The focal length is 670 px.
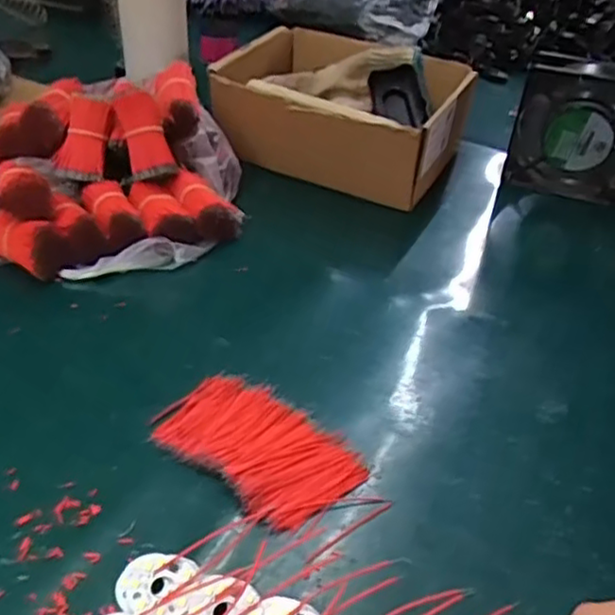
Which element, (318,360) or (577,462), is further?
(318,360)

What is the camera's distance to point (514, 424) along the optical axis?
0.420 metres

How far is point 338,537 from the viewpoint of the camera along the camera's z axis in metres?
0.350

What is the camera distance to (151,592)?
0.973 feet

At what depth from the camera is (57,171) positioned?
547mm

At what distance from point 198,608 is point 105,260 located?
29.7 cm

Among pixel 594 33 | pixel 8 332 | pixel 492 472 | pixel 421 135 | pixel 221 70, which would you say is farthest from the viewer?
pixel 594 33

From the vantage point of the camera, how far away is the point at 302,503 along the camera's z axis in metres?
0.362

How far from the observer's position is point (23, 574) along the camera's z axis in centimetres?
32.2

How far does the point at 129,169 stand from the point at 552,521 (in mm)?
419

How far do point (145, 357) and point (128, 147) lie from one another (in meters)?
0.196

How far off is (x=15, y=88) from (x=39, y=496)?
1.793 feet

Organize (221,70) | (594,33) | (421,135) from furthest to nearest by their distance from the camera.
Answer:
(594,33), (221,70), (421,135)

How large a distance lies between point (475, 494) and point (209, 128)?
1.263 ft

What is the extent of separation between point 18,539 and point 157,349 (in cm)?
15.9

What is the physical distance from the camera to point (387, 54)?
0.675 metres

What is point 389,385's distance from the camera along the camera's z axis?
439 mm

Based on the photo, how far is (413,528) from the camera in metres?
0.356

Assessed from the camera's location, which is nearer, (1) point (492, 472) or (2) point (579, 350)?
(1) point (492, 472)

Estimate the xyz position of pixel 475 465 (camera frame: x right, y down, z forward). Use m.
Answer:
(0.098, 0.092, 0.392)

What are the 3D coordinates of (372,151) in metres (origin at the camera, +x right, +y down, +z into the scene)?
(0.057, -0.136, 0.593)

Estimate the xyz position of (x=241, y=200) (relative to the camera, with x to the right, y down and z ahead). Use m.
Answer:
(-0.061, -0.098, 0.623)

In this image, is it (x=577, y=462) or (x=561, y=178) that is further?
(x=561, y=178)
